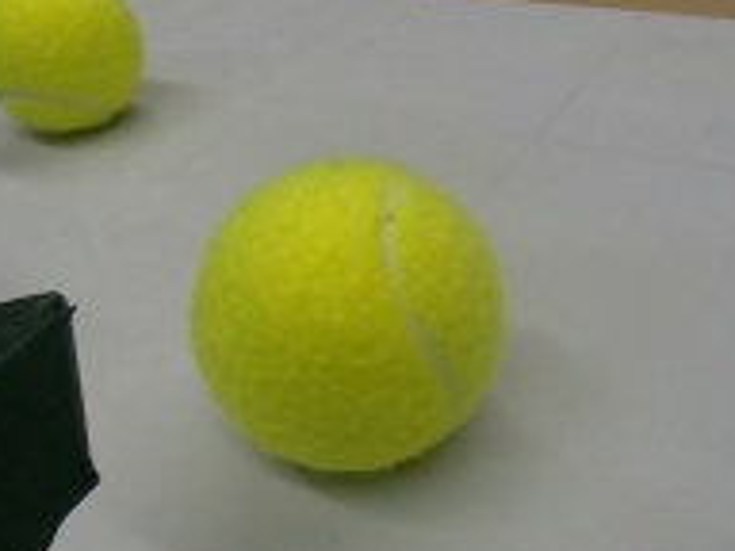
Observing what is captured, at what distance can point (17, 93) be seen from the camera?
0.336 metres

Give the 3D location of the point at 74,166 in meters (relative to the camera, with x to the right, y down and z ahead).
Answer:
(-0.115, -0.043, 0.338)

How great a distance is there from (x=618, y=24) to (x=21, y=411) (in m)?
0.383

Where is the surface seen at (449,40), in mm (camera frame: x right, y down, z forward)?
(41, -116, 410)

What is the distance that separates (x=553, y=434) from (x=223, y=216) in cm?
14.9

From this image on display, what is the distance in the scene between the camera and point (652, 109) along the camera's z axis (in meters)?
0.325

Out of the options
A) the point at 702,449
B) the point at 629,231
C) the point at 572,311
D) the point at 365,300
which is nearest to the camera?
the point at 365,300

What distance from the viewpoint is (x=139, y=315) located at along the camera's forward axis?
0.819 feet

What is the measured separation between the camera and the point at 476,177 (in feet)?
0.972

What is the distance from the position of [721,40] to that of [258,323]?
12.14 inches

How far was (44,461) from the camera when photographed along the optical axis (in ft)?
0.274

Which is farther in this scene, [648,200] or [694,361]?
[648,200]

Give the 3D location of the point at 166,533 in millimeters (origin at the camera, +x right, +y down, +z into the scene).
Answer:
(-44, 57, 183)

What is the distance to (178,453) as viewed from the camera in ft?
0.662

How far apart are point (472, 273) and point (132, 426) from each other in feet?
0.331

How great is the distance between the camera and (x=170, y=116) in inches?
14.53

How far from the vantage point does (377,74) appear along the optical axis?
0.383m

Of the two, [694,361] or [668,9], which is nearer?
[694,361]

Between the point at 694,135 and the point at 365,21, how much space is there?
207 mm

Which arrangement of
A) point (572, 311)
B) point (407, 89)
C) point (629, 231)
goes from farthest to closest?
point (407, 89), point (629, 231), point (572, 311)

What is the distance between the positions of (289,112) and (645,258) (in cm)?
17.5

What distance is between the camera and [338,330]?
150 millimetres
